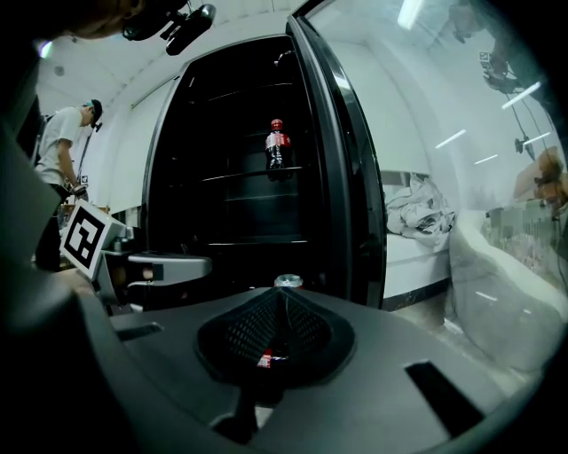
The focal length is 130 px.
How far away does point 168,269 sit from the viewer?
4.48 inches

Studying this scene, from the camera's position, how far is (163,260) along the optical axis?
0.112 m

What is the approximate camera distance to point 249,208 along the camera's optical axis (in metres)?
0.471

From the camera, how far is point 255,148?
18.35 inches

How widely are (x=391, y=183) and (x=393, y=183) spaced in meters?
0.015

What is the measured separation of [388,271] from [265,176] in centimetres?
68.5

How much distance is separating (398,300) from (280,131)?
2.856ft

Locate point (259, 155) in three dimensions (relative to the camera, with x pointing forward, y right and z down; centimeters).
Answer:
(46.7, -9.3, -26.0)

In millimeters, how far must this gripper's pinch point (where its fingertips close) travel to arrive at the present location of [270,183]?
414

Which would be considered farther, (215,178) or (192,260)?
(215,178)

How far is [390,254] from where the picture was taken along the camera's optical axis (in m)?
0.528

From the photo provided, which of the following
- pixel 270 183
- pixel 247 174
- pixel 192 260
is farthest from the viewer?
pixel 270 183

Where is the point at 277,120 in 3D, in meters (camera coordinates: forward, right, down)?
(0.283, -0.018, -0.260)

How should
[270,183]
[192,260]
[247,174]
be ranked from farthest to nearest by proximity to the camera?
[270,183] > [247,174] > [192,260]

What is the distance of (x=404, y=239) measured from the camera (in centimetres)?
52.4

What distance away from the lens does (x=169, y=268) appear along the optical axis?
11.4 centimetres

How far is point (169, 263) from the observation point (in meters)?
0.115

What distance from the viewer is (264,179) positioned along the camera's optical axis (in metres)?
0.470

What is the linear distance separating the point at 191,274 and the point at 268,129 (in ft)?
1.790

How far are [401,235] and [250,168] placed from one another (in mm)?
792

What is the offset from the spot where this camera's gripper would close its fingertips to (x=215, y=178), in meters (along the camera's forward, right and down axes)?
(0.139, -0.133, -0.146)

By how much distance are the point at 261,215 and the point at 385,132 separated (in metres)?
0.952

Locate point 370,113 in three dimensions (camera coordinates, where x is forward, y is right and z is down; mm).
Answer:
(659, 582, -751)
